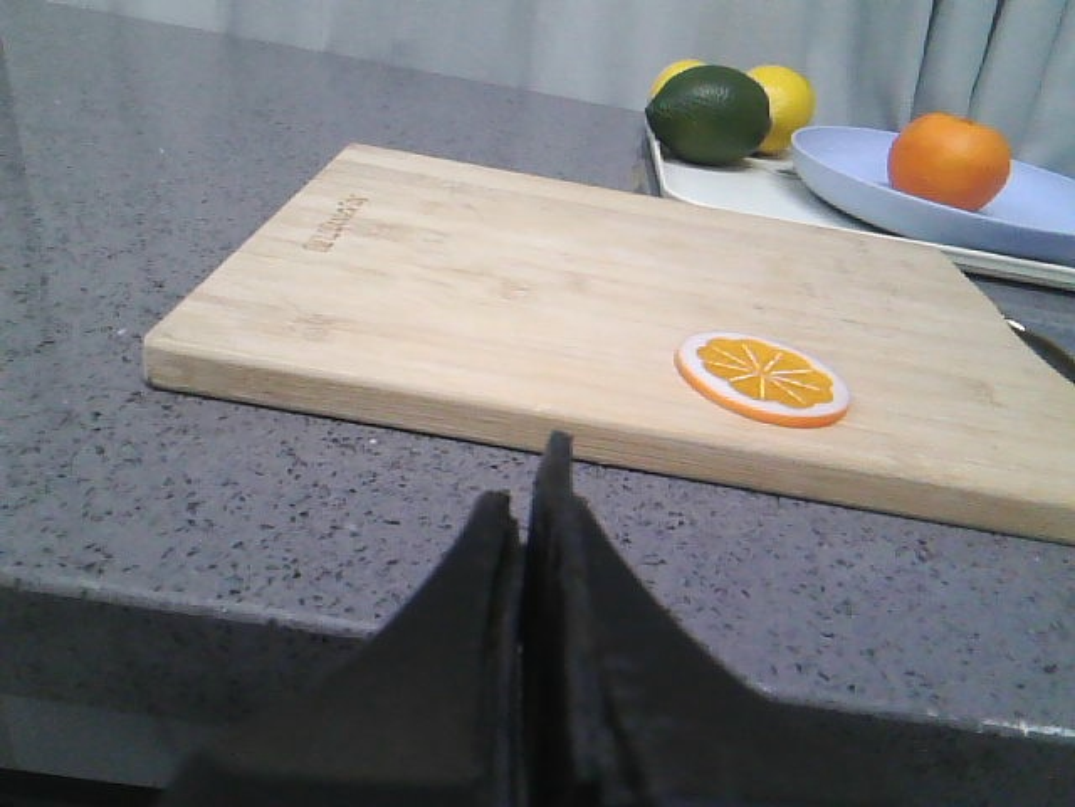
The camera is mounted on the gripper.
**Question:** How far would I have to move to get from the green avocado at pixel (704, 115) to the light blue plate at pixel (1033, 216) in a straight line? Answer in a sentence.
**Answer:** distance from the green avocado at pixel (704, 115) to the light blue plate at pixel (1033, 216) is roughly 255 millimeters

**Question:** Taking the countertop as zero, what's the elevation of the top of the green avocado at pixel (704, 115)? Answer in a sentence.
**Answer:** The top of the green avocado at pixel (704, 115) is 62 millimeters above the countertop.

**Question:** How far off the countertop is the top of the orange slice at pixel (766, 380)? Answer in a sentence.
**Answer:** The top of the orange slice at pixel (766, 380) is 21 millimeters above the countertop.

